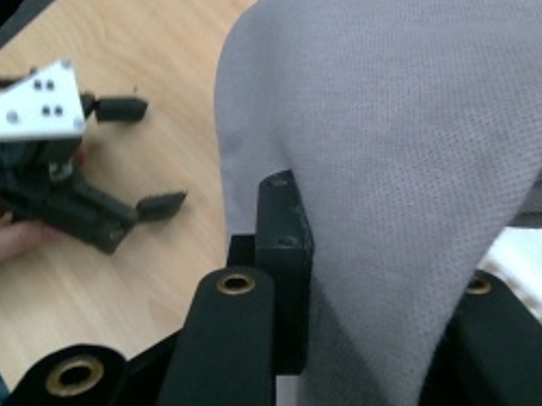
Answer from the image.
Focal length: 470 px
How far from the camera would you say the point at 214,147 is in mm?
Answer:
391 mm
Of the point at 83,240 and the point at 9,331, which sits deeper in the scene?
Answer:
the point at 9,331
what depth is the point at 495,303 at
(Unit: mm)
Answer:
69 mm
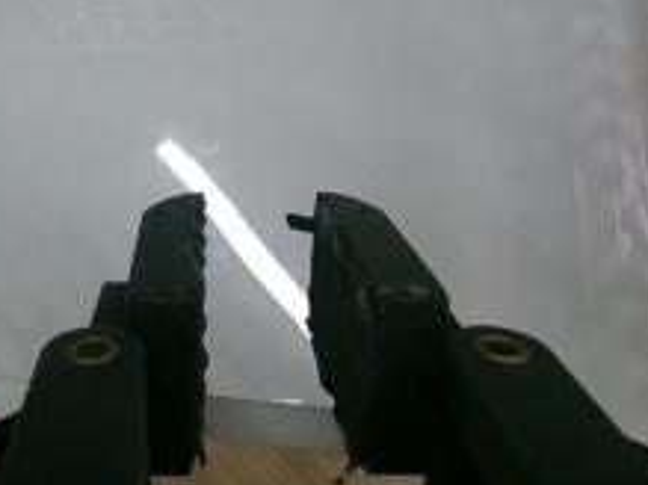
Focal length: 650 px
How far from the camera would you say the bare basket floor at 25,122 is in mm?
Answer:
191 mm
Of the point at 294,93 and the point at 409,350, which sits deeper in the scene?
Answer:
the point at 294,93
what depth is the point at 608,377 at
(Unit: mm)
Answer:
169 mm
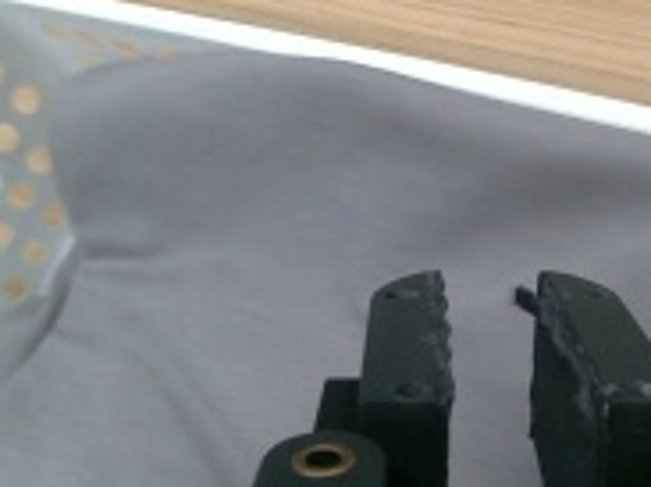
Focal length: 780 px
How far from the camera would you say the grey cloth at 261,275 is in mm?
Answer:
235 mm
Of the point at 311,111 and the point at 617,321, which sits deeper in the scene?
Answer:
the point at 311,111
what depth is the point at 83,168 at
(Unit: mm)
Answer:
250 mm
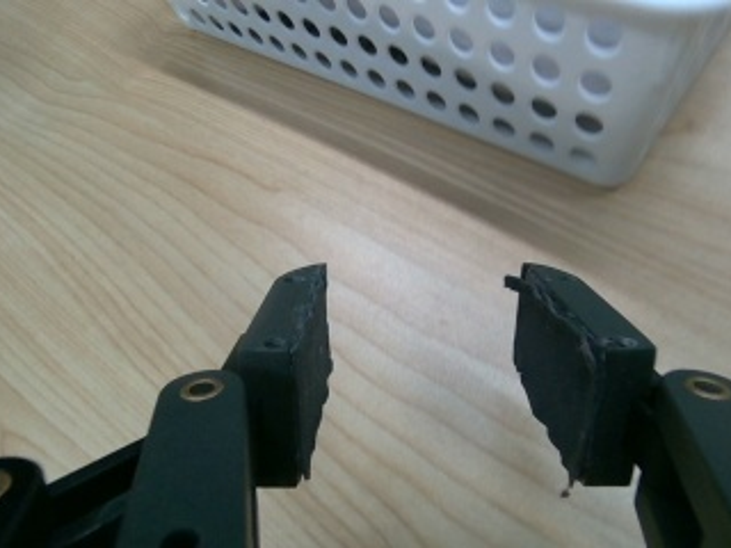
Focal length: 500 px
How far from the camera would you say the point at 250,113 is in mm?
Answer:
225 mm
Of the point at 186,334 and the point at 636,65, which sits deeper in the scene?
Answer:
the point at 186,334
what depth is the basket wall at 494,78 at
(Unit: mm)
Answer:
150 mm
